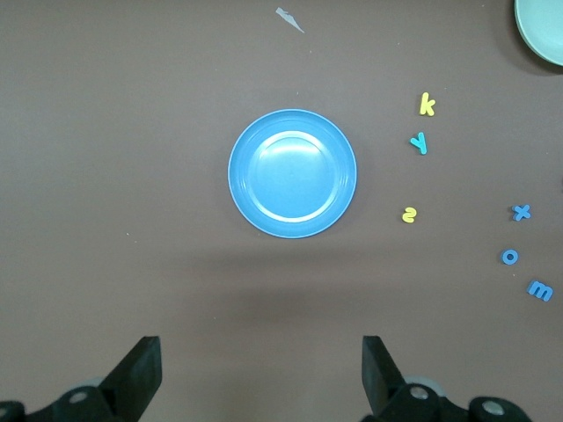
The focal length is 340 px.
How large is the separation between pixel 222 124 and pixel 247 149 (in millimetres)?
60

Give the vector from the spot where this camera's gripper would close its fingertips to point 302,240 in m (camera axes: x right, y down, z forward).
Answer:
(0.040, -0.020, 0.396)

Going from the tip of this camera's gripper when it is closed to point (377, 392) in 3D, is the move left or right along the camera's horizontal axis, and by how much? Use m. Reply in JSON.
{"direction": "right", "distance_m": 0.045}

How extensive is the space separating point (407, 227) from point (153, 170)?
423mm

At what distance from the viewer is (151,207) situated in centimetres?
55.7

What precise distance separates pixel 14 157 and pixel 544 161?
2.811 feet

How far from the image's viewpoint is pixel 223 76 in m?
0.53

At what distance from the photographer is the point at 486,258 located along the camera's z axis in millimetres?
560

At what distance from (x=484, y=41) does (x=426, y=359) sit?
1.714 feet

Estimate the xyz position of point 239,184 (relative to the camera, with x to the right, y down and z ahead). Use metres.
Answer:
(-0.070, -0.048, 0.535)

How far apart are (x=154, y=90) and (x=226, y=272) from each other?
0.31 metres

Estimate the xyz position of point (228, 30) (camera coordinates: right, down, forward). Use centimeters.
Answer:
(-8.7, -28.6, 52.5)

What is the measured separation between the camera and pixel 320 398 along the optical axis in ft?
1.94

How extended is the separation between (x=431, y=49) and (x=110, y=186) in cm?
55.5

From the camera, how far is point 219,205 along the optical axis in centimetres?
55.6

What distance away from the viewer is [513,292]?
1.854 feet

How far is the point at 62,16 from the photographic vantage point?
52.6 centimetres

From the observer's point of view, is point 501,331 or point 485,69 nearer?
point 485,69

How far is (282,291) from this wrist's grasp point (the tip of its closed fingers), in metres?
0.41

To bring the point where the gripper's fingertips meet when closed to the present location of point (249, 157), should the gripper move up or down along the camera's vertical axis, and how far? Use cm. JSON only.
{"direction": "up", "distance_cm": 15.2}

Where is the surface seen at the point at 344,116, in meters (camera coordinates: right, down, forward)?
(0.095, -0.155, 0.538)

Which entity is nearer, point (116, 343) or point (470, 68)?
point (470, 68)

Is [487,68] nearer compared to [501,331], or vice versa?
[487,68]

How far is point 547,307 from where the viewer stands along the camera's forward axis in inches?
22.33

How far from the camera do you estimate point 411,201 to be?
55.1 centimetres
